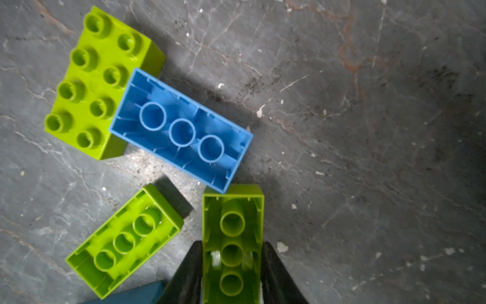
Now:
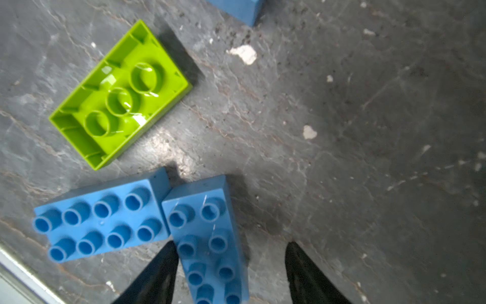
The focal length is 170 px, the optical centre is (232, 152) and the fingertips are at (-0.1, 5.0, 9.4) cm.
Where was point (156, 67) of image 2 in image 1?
[155, 212]
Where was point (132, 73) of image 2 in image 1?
[136, 220]
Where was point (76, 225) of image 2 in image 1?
out of view
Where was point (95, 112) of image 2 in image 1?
[104, 252]
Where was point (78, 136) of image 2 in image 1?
[88, 270]
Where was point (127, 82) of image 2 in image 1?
[132, 227]
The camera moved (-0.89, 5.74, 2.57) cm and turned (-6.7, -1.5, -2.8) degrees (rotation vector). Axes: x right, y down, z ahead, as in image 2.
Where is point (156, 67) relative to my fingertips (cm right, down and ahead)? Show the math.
In image 1: (155, 212)
Lens distortion: small, but non-square pixels can throw off triangulation
Estimated depth ≈ 8.1 cm
Right of the camera ≈ -3.7 cm
Down from the camera ≈ -3.8 cm
From the fingertips = (right, down, depth) − fingertips = (-3.7, -3.8, 8.1) − (-0.1, 5.0, 9.4) = (-3.6, -8.8, -1.3) cm
If I closed now, would that point be between the fingertips? no
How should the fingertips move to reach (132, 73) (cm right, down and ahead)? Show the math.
In image 1: (136, 220)
Lens distortion: small, but non-square pixels can throw off triangulation
Estimated depth ≈ 7.8 cm
Right of the camera ≈ -4.6 cm
Down from the camera ≈ -3.4 cm
From the fingertips = (right, down, depth) − fingertips = (-4.6, -3.4, 7.8) − (-0.1, 5.0, 9.4) = (-4.5, -8.4, -1.6) cm
If I closed now, would that point be between the fingertips? no
